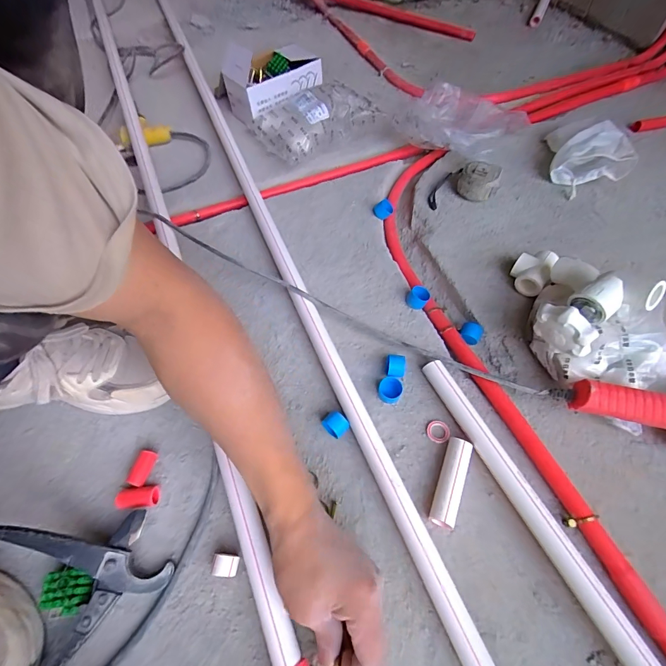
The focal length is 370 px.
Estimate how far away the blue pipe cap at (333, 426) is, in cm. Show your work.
Opposite edges: (326, 414), (345, 433)
Real size ≈ 3.1 cm
Apparent size = sqrt((345 - 326)^2 + (433 - 414)^2) = 27 px
Depth = focal length * real size / apparent size = 370 * 3.1 / 27 = 42.5 cm
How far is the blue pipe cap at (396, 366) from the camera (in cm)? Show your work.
Opposite edges: (396, 354), (396, 378)
Real size ≈ 3.0 cm
Apparent size = 378 - 354 = 24 px
Depth = focal length * real size / apparent size = 370 * 3.0 / 24 = 46.2 cm
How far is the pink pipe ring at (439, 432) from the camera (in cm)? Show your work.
Opposite edges: (425, 432), (450, 432)
Real size ≈ 2.9 cm
Apparent size = 450 - 425 = 25 px
Depth = focal length * real size / apparent size = 370 * 2.9 / 25 = 42.9 cm
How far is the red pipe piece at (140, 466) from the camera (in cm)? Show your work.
Opposite edges: (151, 450), (132, 486)
Real size ≈ 4.7 cm
Apparent size = sqrt((151 - 132)^2 + (486 - 450)^2) = 41 px
Depth = focal length * real size / apparent size = 370 * 4.7 / 41 = 42.4 cm
